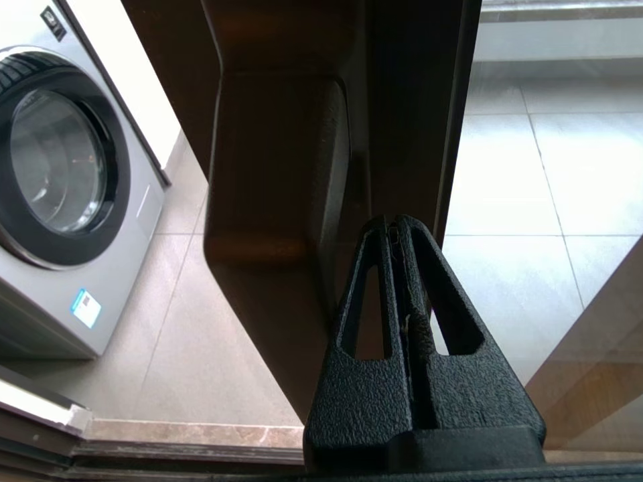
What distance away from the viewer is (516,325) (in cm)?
115.8

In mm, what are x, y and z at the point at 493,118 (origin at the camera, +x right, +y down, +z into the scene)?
(660, -470, 1598)

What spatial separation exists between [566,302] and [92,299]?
4.279ft

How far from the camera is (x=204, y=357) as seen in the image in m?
1.238

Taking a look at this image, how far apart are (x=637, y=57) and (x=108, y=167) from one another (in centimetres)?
194.0

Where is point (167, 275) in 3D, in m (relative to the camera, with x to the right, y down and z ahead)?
(-0.479, 0.109, 1.406)

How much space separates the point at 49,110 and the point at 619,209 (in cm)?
161.9

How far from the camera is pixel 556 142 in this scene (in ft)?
4.905

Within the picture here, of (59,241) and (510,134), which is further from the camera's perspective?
(510,134)

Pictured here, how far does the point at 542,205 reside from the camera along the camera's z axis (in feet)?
4.478

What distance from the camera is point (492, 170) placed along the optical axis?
1473 mm

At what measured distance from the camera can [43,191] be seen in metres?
1.084

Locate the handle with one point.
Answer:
(274, 200)

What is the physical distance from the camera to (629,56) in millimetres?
1583

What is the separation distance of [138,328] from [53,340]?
0.214m

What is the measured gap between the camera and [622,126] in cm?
148.2

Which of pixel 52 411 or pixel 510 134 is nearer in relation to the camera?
pixel 52 411
